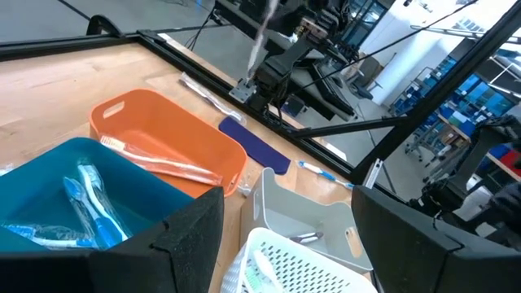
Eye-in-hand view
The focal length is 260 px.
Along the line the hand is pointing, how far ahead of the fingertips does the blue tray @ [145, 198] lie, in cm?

about 18.1 cm

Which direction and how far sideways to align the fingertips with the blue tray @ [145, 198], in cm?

left by 15.2 cm

